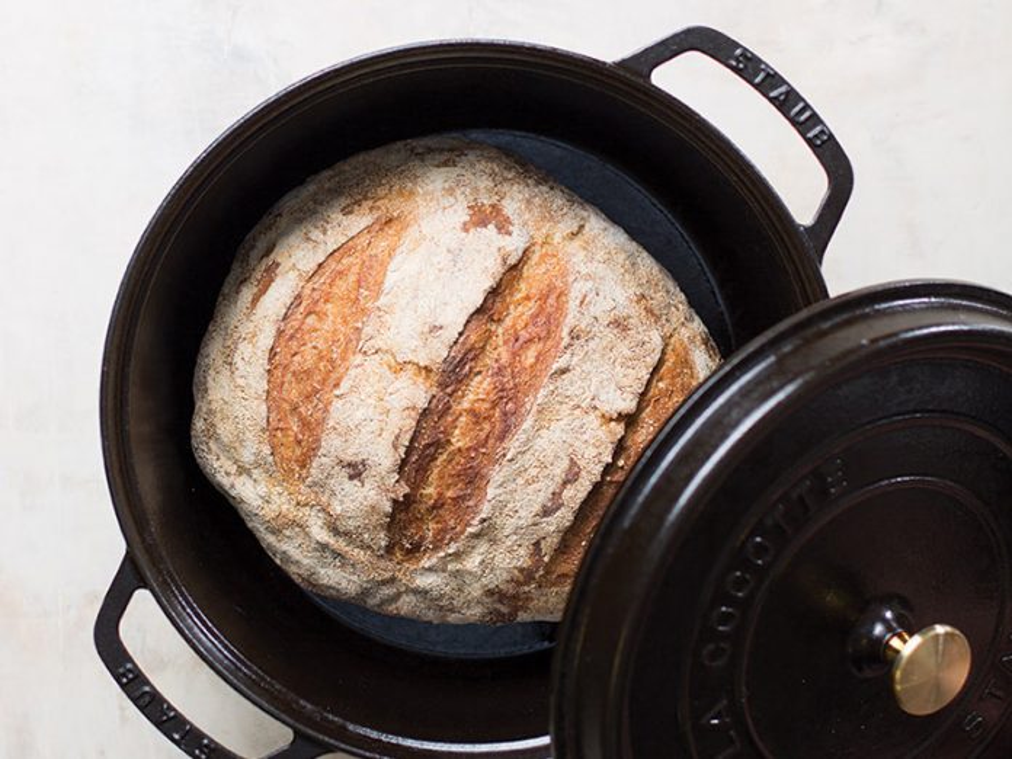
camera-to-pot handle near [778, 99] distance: 677 mm
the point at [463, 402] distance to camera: 673 mm
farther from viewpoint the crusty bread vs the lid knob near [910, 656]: the crusty bread
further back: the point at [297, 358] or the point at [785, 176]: the point at [785, 176]
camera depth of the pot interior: 720 mm
